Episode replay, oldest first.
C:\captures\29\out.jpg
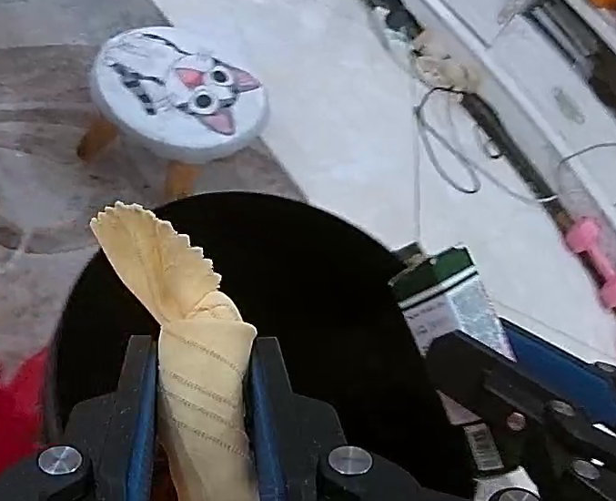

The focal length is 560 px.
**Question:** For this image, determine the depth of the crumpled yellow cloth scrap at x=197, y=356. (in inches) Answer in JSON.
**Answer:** {"result_in": 4.3}

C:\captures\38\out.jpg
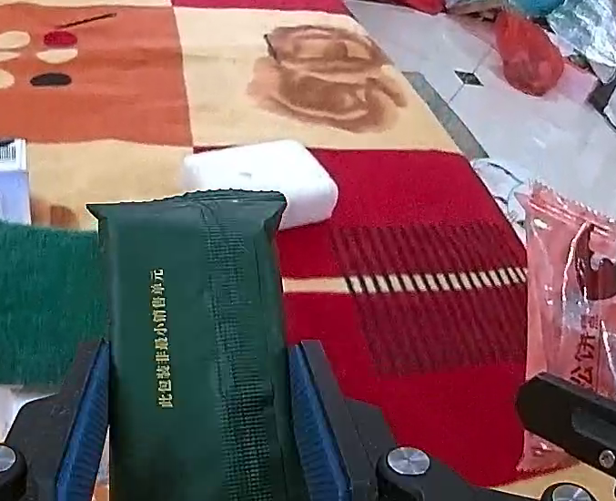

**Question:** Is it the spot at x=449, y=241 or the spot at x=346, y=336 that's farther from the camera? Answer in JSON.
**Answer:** {"result": "spot at x=449, y=241"}

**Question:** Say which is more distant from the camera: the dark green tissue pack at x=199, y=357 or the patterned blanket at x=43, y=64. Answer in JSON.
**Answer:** {"result": "patterned blanket"}

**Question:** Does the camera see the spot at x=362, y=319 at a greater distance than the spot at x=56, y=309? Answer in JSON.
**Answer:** {"result": true}

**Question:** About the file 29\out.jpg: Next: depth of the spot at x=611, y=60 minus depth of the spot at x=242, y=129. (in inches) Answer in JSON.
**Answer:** {"result_in": 20.0}

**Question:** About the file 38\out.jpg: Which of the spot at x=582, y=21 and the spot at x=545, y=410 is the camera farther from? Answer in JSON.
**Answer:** {"result": "spot at x=582, y=21"}

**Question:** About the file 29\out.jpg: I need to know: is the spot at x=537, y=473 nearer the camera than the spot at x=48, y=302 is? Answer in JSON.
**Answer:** {"result": true}

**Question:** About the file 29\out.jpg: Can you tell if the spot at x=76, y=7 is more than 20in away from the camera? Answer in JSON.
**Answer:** {"result": true}

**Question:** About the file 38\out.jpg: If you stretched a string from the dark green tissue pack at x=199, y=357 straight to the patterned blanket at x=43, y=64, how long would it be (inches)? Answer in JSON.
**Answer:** {"result_in": 16.6}

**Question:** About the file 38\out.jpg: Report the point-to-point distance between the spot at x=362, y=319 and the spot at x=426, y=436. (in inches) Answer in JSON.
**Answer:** {"result_in": 3.1}

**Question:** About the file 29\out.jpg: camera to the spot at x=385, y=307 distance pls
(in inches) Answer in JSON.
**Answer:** {"result_in": 11.8}

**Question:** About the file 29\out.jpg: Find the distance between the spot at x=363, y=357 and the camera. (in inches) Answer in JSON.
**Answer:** {"result_in": 12.4}

